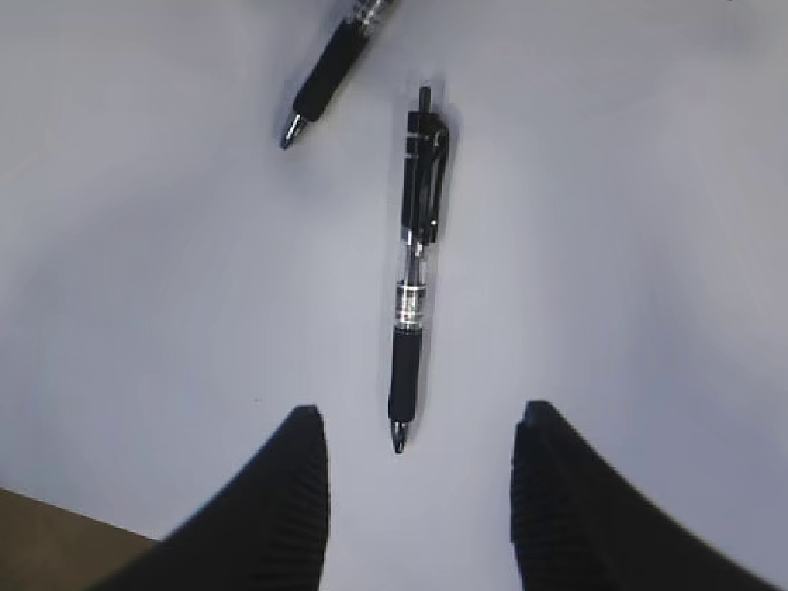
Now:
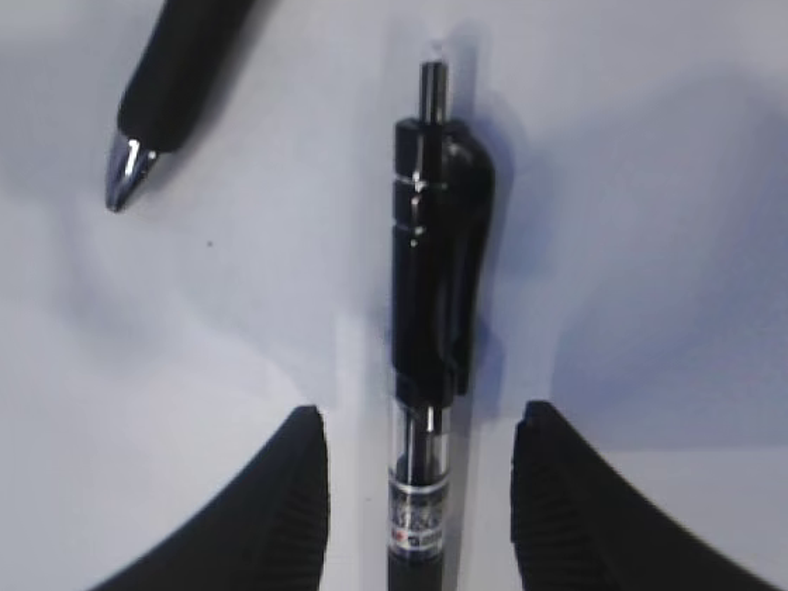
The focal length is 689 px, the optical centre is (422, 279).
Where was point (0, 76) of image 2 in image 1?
[237, 92]
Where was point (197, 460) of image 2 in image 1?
[299, 292]
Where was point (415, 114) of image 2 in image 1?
[417, 109]
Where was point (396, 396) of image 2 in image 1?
[402, 238]
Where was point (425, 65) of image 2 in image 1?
[421, 88]
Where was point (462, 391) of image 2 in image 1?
[433, 241]
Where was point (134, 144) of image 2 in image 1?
[297, 116]
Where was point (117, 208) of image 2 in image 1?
[285, 148]
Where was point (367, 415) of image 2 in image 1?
[388, 261]
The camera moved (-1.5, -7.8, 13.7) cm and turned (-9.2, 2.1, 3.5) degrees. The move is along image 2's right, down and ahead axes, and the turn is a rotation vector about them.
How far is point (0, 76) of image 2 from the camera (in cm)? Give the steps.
Match in image 1: (237, 92)
Lens distortion: small
Without the rotation = (237, 92) rotated by (9.2, -2.1, -3.5) degrees = (182, -23)
Shift in x = 182 - 0 = 182 px
Pixels from centre = 182 - 422 = -240 px
Depth = (focal length × move right - pixels from centre × move ahead) / shift = (689 × (-1.5) - (-240) × 13.7) / 182 = (-1033.5 - (-3288)) / 182 = 2254.5 / 182 = 12.4 cm
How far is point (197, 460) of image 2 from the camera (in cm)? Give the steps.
Match in image 1: (299, 292)
Lens distortion: small
Without the rotation = (299, 292) rotated by (9.2, -2.1, -3.5) degrees = (269, 189)
Shift in y = 189 - 460 = -271 px
Pixels from centre = 189 - 279 = -90 px
Depth = (focal length × move down - pixels from centre × move ahead) / shift = (689 × (-7.8) - (-90) × 13.7) / (-271) = (-5374.2 - (-1233)) / (-271) = -4141.2 / (-271) = 15.3 cm
